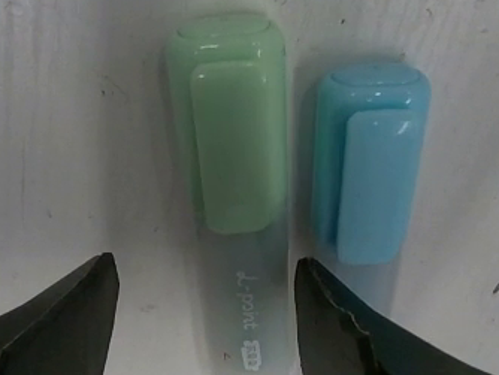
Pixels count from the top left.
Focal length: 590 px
<question>Next: overall length of the blue highlighter at pixel (372, 103).</question>
<answer>approx. 1.8 in</answer>
<question>What's the distance to the mint-green highlighter at pixel (223, 59) from the camera position?</question>
<answer>approx. 4.3 in</answer>
<question>Tell me how wide the blue highlighter at pixel (372, 103) is.</question>
<answer>approx. 0.9 in</answer>
